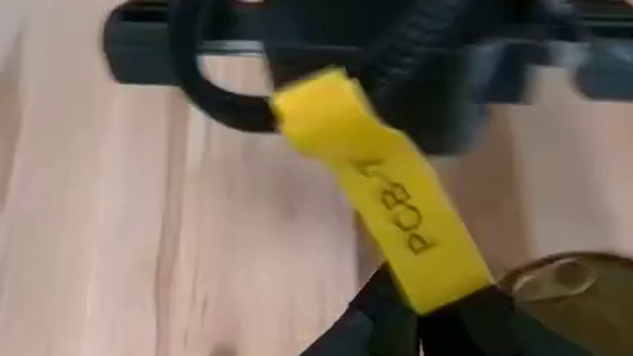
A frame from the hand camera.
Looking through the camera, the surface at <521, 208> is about 23 centimetres away.
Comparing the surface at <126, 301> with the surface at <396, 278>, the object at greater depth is the surface at <126, 301>.
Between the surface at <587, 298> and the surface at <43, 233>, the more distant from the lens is the surface at <43, 233>.
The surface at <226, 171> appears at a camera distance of 26 centimetres.
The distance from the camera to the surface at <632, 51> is 13 centimetres.
